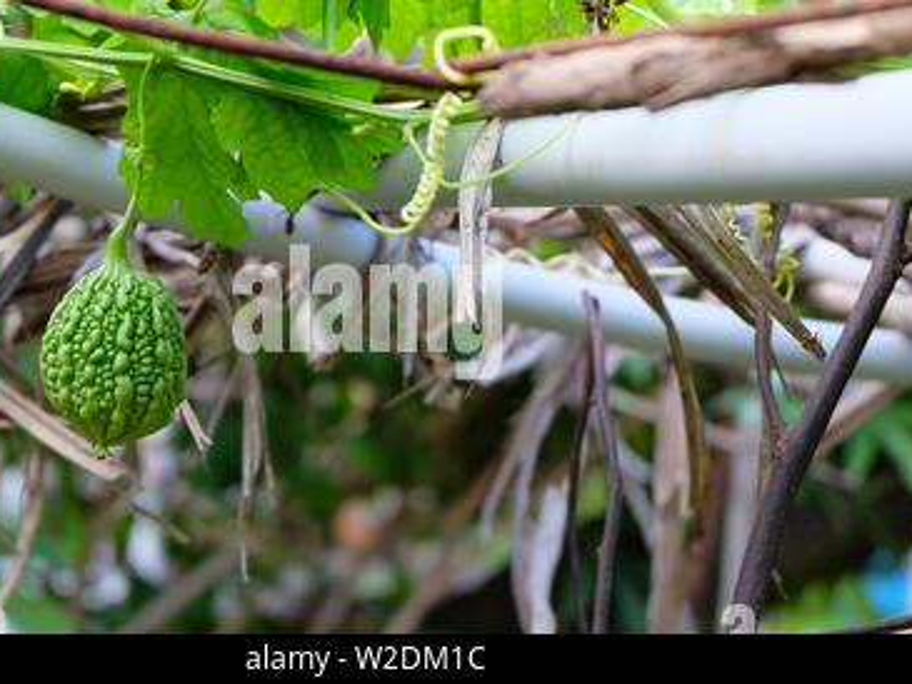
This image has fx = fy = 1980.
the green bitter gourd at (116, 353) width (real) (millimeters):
50
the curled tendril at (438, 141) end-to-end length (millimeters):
72
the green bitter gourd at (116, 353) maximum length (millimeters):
86
